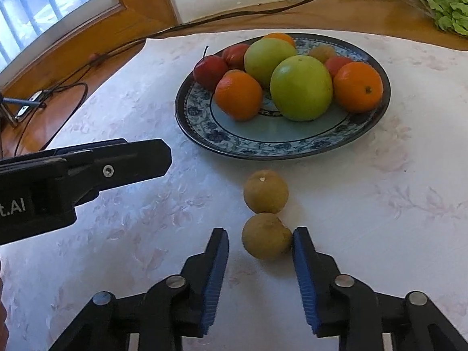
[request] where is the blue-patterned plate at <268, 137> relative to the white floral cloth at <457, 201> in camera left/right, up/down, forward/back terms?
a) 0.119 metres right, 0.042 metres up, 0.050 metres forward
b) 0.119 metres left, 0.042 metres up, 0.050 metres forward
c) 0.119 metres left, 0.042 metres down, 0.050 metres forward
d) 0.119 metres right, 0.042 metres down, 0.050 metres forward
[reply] b
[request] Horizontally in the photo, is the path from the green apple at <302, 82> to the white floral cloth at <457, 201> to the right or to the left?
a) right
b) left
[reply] a
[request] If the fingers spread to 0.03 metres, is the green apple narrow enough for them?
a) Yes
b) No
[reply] b
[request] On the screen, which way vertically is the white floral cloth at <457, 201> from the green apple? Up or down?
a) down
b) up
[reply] a
